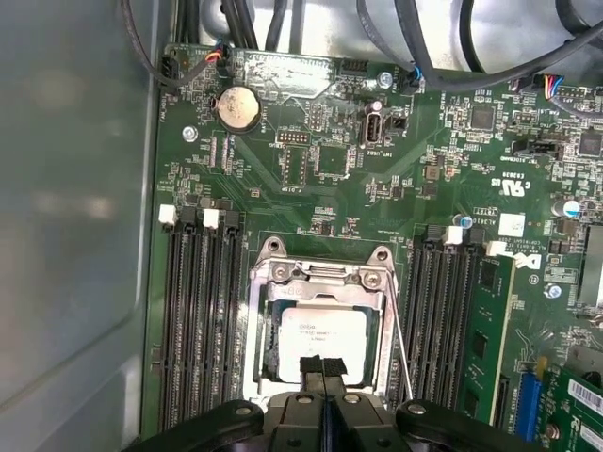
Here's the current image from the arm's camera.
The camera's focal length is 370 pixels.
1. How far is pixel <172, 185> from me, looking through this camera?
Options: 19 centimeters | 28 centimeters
19 centimeters
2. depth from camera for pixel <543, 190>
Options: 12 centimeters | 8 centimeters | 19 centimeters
19 centimeters
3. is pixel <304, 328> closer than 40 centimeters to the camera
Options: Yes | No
Yes
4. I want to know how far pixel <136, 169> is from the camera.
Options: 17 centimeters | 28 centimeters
17 centimeters
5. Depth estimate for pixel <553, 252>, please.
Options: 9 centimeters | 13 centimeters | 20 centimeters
20 centimeters
